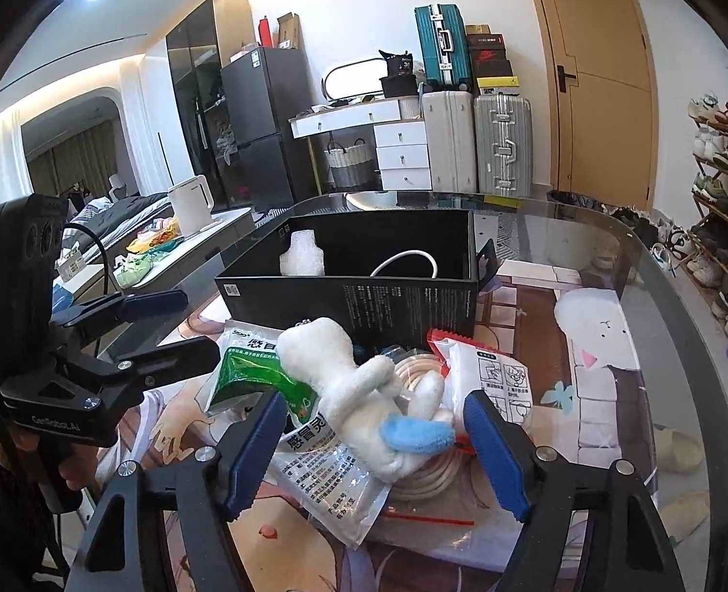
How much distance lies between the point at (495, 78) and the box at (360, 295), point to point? That's roughly 1.92 meters.
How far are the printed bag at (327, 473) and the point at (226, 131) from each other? Roughly 2.95 meters in a straight line.
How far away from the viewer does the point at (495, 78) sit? Somewhere near 1.31 meters.
